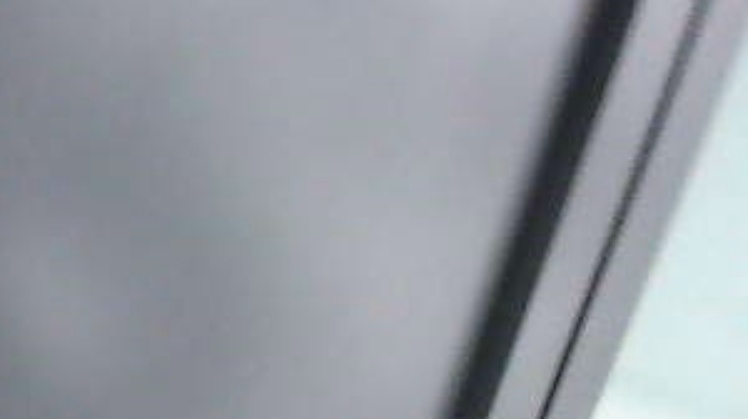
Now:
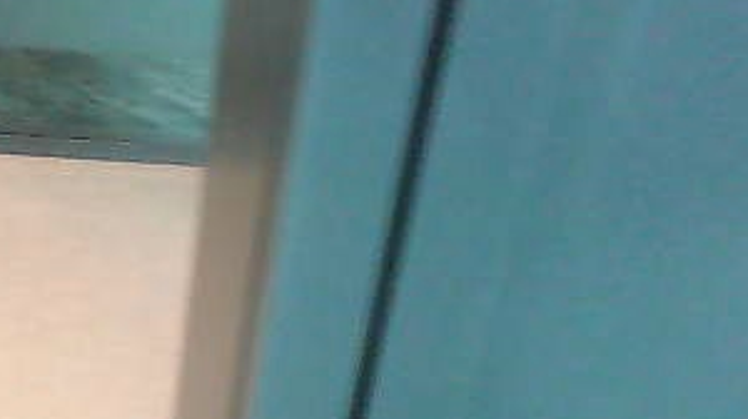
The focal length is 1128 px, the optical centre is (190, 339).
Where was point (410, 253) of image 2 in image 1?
out of view
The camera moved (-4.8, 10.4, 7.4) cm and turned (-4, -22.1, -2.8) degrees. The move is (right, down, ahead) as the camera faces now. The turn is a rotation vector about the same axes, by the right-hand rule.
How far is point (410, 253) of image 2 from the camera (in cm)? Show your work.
Same point in image 1: out of view, so can't triangulate
Depth by eye ≈ 23.9 cm
